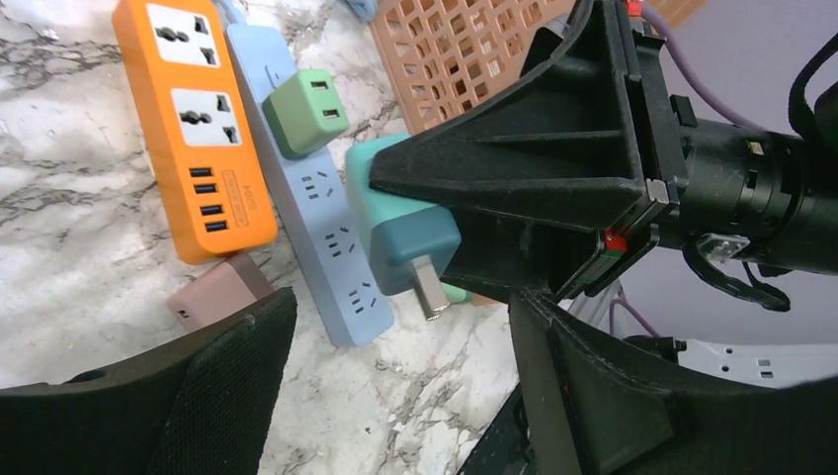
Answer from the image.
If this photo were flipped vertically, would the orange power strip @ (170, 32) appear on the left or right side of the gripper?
left
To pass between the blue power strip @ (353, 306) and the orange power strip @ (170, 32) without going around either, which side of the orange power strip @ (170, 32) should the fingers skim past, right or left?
right
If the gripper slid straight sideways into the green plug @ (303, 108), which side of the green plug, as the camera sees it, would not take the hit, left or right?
left
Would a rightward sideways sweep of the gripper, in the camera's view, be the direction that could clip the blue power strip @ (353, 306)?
no
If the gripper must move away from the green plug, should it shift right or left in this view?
right
